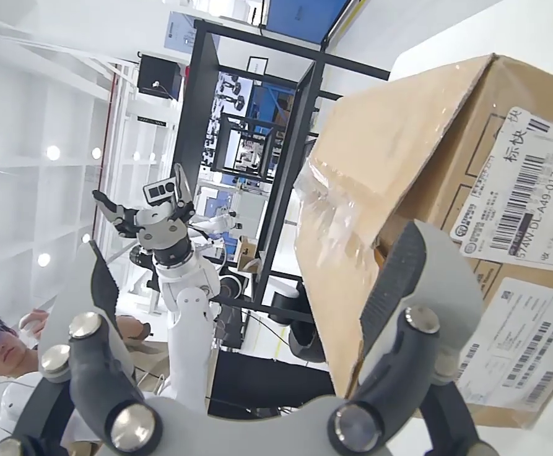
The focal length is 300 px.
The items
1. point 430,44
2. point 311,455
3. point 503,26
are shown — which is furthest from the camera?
point 430,44

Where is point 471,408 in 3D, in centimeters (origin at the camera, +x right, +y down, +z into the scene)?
(14.1, 13.2, 22.5)

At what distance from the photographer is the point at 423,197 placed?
18.3cm

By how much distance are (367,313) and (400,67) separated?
66.2cm

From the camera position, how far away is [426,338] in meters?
0.073

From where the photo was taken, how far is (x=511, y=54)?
0.320 meters

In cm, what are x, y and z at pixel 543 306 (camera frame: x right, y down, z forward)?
(17.3, 5.2, 19.8)

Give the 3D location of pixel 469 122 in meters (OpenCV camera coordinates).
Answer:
(0.102, -0.055, 0.158)

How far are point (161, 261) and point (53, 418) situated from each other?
420 millimetres

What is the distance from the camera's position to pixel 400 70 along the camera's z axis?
23.64 inches

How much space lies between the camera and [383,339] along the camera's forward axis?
7.9cm

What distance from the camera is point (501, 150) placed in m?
0.163

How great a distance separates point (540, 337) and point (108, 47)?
4.500 meters

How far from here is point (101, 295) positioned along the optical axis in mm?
92

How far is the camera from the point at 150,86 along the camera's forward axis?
3.662m

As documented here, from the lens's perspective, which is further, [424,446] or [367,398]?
[424,446]

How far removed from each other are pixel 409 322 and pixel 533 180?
0.156 metres

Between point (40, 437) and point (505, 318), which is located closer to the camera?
point (40, 437)

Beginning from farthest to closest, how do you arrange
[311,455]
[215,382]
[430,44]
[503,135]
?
[215,382]
[430,44]
[503,135]
[311,455]

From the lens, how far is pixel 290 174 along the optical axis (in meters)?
0.897

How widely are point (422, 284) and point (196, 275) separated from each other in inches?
18.31

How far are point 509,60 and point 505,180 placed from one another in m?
0.064
